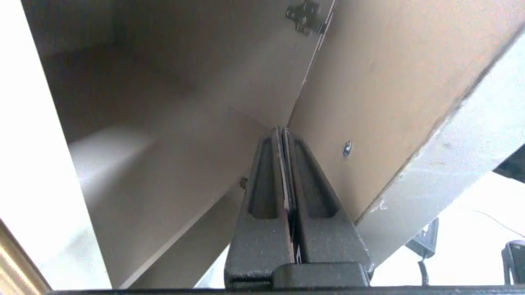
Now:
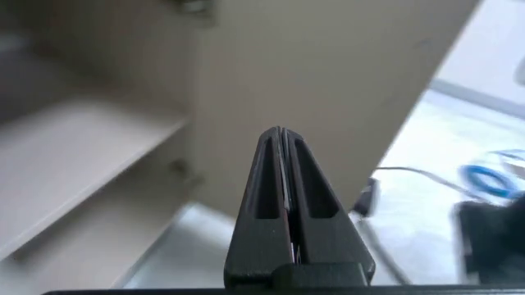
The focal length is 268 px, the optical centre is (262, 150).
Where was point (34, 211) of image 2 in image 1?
[137, 247]
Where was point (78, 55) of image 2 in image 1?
[162, 57]
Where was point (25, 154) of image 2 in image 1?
[119, 172]
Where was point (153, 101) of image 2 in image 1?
[237, 116]
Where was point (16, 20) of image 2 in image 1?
[105, 14]
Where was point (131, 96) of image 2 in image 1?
[214, 108]
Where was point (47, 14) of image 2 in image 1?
[138, 11]
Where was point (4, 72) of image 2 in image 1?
[91, 70]
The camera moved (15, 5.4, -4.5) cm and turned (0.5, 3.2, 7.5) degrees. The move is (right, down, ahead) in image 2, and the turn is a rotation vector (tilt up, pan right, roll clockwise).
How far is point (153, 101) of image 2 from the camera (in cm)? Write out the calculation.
In image 1: (237, 116)
Lens distortion: small
Without the rotation = (237, 116) rotated by (-0.5, -3.2, -7.5) degrees = (218, 123)
Disparity in x = 218 - 153 = 65 px
Pixels from centre = 218 - 262 = -44 px
Depth = (focal length * move right - pixels from centre * move ahead) / disparity = (268 * 15 - (-44) * (-4.5)) / 65 = (4020 - 198) / 65 = 3822 / 65 = 58.8 cm
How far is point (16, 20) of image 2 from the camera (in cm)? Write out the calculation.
In image 1: (105, 14)
Lens distortion: small
Without the rotation = (105, 14) rotated by (-0.5, -3.2, -7.5) degrees = (68, 35)
Disparity in x = 68 - 16 = 52 px
Pixels from centre = 68 - 262 = -194 px
Depth = (focal length * move right - pixels from centre * move ahead) / disparity = (268 * 15 - (-194) * (-4.5)) / 52 = (4020 - 873) / 52 = 3147 / 52 = 60.5 cm
